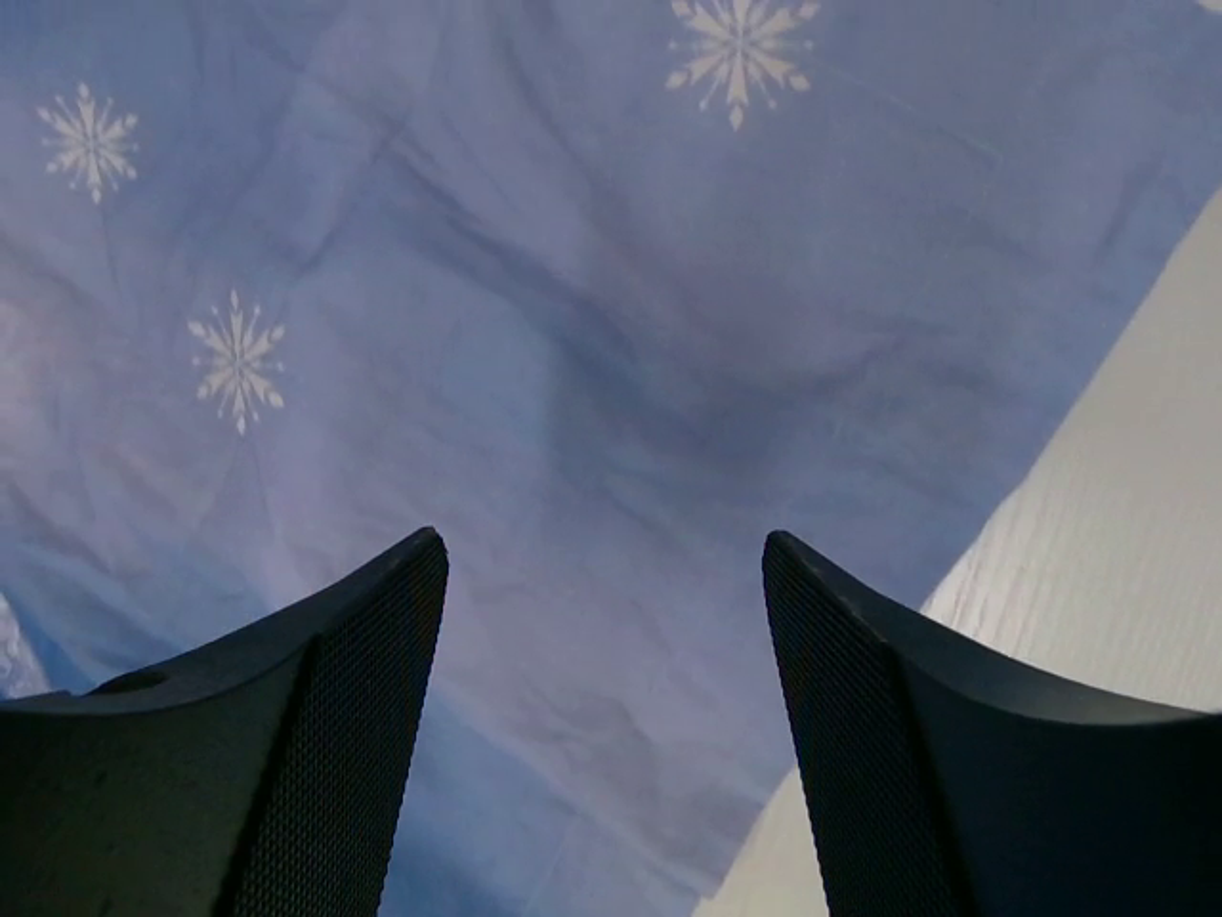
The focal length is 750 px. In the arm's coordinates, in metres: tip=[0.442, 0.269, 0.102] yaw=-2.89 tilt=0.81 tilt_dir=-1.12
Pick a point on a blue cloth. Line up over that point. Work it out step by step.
Blue cloth: at (608, 291)
Where the gripper would land: (652, 499)
Error right in the picture ~ -0.013 m
Error up in the picture ~ 0.059 m
Picture right, in the arm's axes = (cos(yaw), sin(yaw)) = (cos(-2.89), sin(-2.89)) = (-0.969, -0.249)
Picture up, in the arm's axes = (-sin(yaw), cos(yaw)) = (0.249, -0.969)
Move = error right * picture right + error up * picture up = -0.013 * (-0.969, -0.249) + 0.059 * (0.249, -0.969) = (0.027, -0.054) m
Goal = tip + move = (0.442, 0.269) + (0.027, -0.054) = (0.469, 0.215) m
Distance to move = sqrt(0.027**2 + (-0.054)**2) = 0.060 m
Lined up before moving (within 0.02 m)? 0.060 >= 0.02, so no
